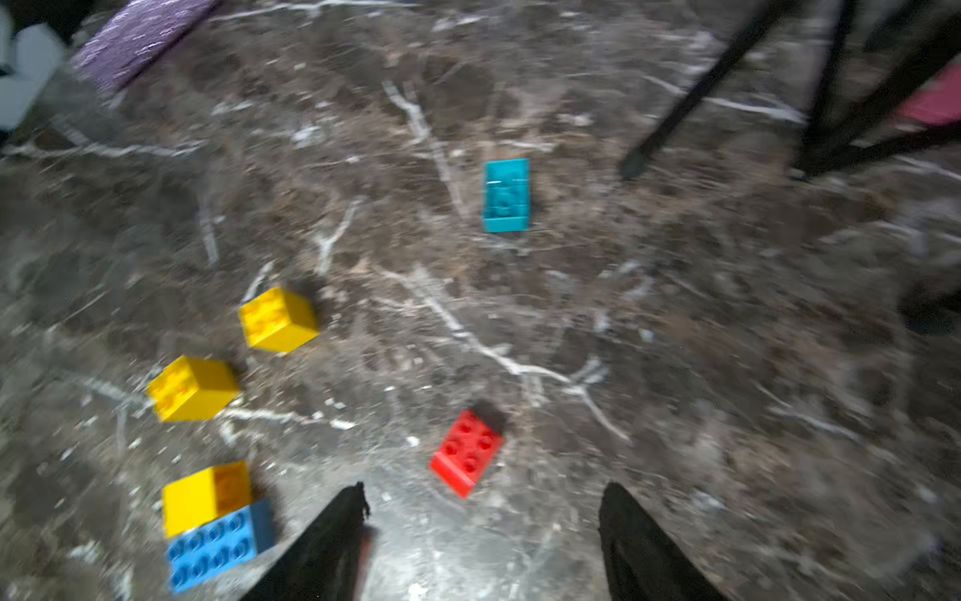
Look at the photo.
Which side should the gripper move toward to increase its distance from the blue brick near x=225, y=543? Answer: right
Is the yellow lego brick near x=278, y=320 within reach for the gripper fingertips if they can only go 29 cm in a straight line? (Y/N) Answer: Y
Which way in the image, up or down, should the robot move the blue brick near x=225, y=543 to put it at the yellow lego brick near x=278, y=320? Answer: up
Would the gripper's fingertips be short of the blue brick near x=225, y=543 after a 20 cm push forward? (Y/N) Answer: N
